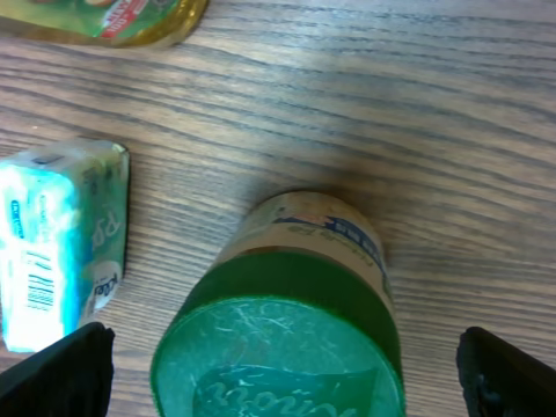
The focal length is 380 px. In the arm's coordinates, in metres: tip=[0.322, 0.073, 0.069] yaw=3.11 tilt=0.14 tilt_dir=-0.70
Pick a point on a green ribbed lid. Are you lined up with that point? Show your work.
Green ribbed lid: pixel (279, 346)
Where the gripper would land: (292, 344)
Error right in the picture ≈ -0.002 m
Error up in the picture ≈ 0.004 m
Picture right, in the arm's axes = (cos(yaw), sin(yaw)) = (cos(3.11), sin(3.11)) = (-1.000, 0.032)
Picture up, in the arm's axes = (-sin(yaw), cos(yaw)) = (-0.032, -1.000)
Move = error right * picture right + error up * picture up = -0.002 * (-1.000, 0.032) + 0.004 * (-0.032, -1.000) = (0.002, -0.004) m
Goal = tip + move = (0.322, 0.073) + (0.002, -0.004) = (0.324, 0.069) m
Length of the move = sqrt(0.002^2 + (-0.004)^2) = 0.004 m
Lined up (within 0.02 m)? 0.004 < 0.02, so yes
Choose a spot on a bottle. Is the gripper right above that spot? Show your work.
Bottle: pixel (119, 23)
Where the gripper would land: (292, 344)
Error right in the picture ≈ -0.056 m
Error up in the picture ≈ 0.079 m
Picture right, in the arm's axes = (cos(yaw), sin(yaw)) = (cos(3.11), sin(3.11)) = (-1.000, 0.032)
Picture up, in the arm's axes = (-sin(yaw), cos(yaw)) = (-0.032, -1.000)
Move = error right * picture right + error up * picture up = -0.056 * (-1.000, 0.032) + 0.079 * (-0.032, -1.000) = (0.053, -0.081) m
Goal = tip + move = (0.322, 0.073) + (0.053, -0.081) = (0.375, -0.008) m
Length of the move = sqrt(0.053^2 + (-0.081)^2) = 0.097 m
Lined up (within 0.02 m)? 0.097 >= 0.02, so no
